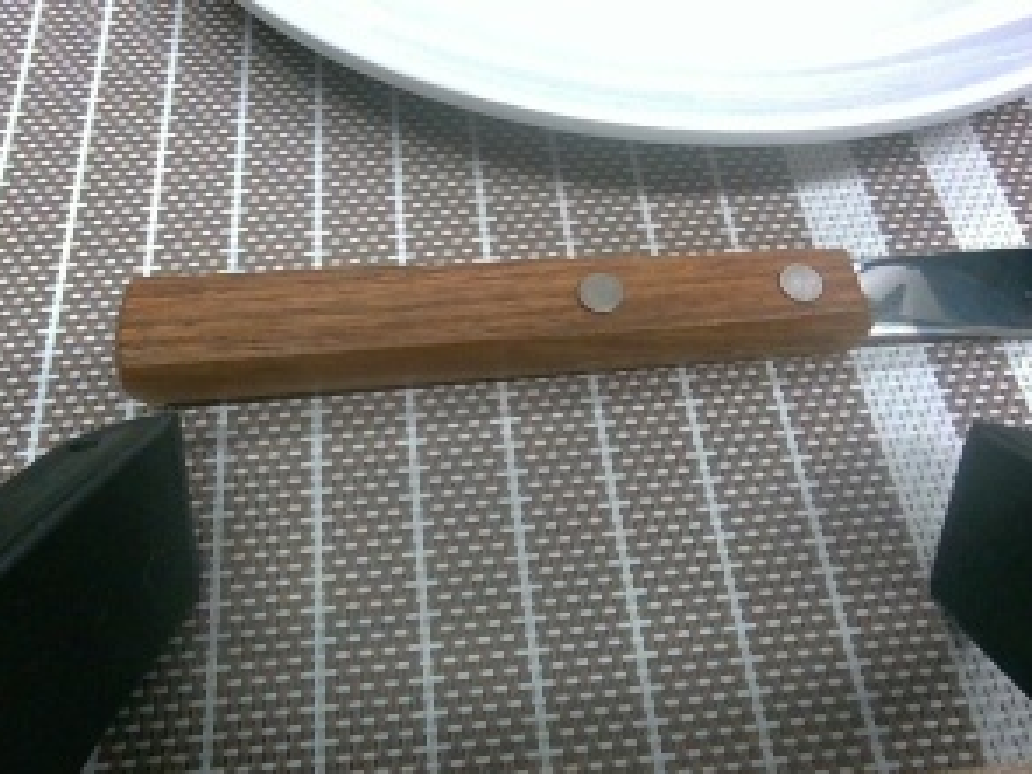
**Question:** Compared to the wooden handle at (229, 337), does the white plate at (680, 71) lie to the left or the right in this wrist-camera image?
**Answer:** right

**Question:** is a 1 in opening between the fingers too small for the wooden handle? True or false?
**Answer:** false

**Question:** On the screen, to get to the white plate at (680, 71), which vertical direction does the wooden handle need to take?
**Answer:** up

